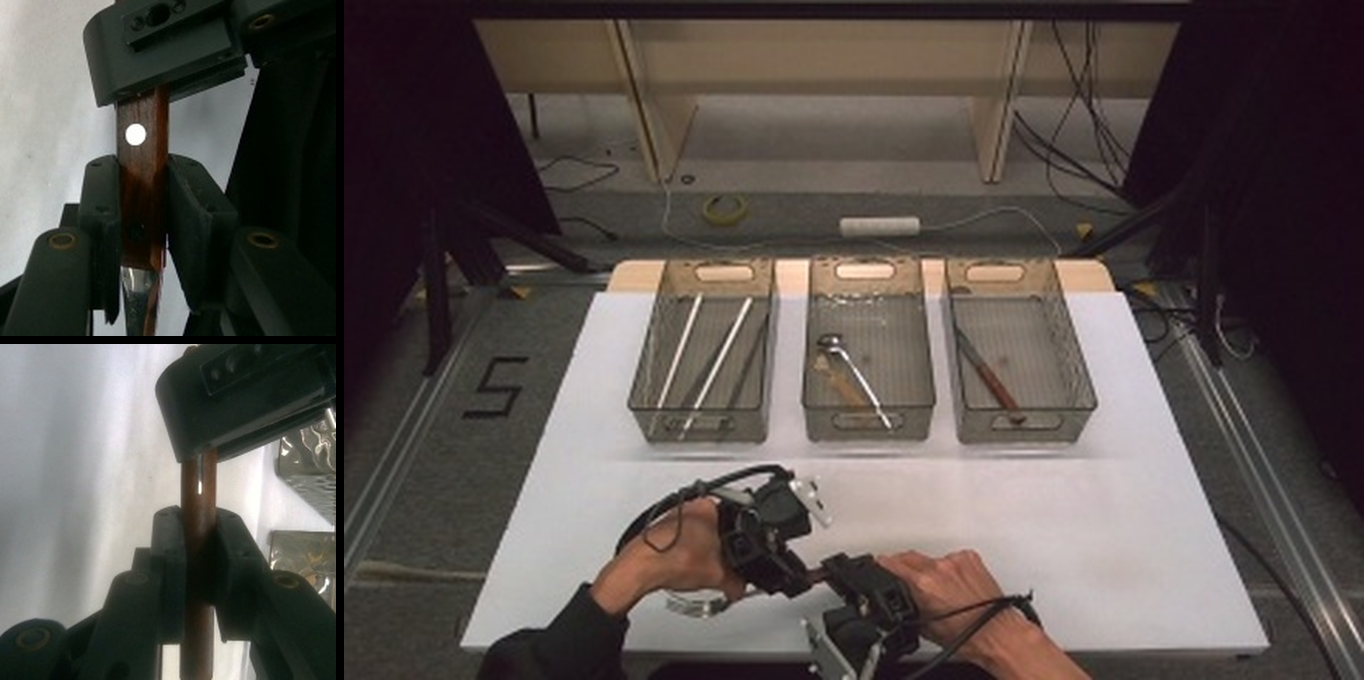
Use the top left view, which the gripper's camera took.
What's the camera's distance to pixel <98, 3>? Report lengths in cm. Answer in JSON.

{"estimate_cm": 14.7}

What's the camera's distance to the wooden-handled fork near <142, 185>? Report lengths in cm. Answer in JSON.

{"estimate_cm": 9.0}

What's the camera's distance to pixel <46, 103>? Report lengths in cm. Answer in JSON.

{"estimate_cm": 14.0}

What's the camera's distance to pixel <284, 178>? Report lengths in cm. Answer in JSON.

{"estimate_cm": 23.1}

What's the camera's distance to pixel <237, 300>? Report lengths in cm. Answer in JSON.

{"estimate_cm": 6.8}

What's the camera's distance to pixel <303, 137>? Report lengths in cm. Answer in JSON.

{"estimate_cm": 23.6}

